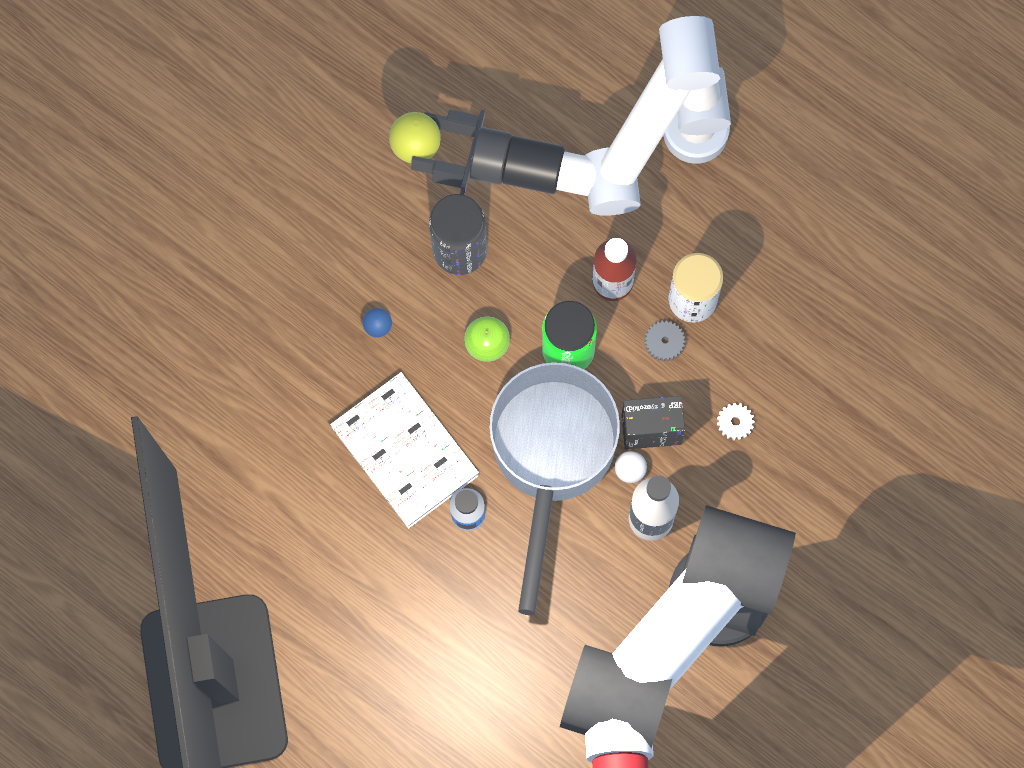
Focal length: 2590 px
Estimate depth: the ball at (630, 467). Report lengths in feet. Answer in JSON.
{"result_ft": 11.2}

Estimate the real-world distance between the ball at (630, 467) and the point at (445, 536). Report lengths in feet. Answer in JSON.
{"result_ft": 0.9}

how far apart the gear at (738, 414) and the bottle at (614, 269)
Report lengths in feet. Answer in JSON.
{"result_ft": 0.9}

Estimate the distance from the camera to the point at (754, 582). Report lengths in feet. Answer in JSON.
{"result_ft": 9.9}

